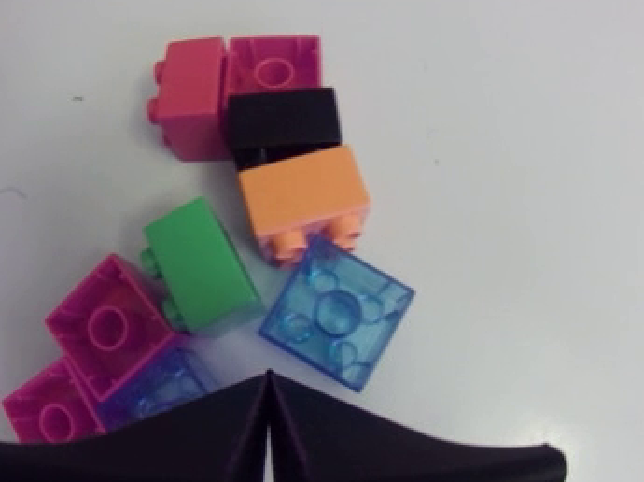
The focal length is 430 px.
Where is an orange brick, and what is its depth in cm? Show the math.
Pixel: (305, 193)
Endpoints: (251, 221), (367, 192)
Size in the image = √((367 − 251)² + (221 − 192)²) = 120 px
Physical size ≈ 3.2 cm
Distance from the camera = focal length × physical size ÷ size in the image = 430 × 3.2 ÷ 120 = 11.5 cm
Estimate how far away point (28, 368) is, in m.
0.136
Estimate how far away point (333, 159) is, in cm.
11.2
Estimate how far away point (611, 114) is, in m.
0.142
